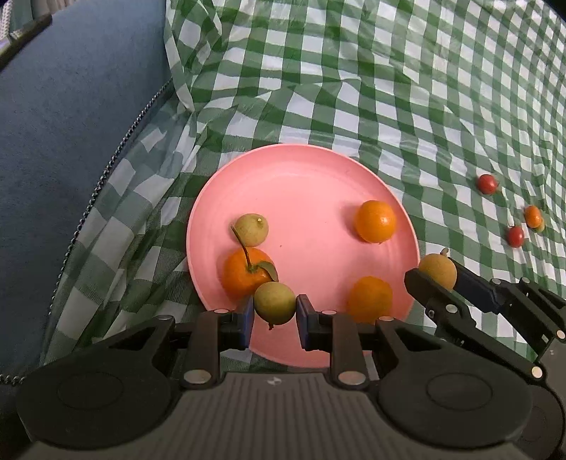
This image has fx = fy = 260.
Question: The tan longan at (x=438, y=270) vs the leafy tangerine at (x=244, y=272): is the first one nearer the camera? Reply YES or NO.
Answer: YES

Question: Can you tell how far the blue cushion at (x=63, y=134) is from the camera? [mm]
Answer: 128 millimetres

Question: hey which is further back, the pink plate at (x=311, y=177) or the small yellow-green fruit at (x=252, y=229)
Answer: the pink plate

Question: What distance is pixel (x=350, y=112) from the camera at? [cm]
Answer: 31.5 centimetres

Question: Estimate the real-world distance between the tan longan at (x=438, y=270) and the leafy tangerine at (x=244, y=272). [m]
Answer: 0.130 metres

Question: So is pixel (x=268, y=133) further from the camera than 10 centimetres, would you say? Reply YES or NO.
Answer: YES

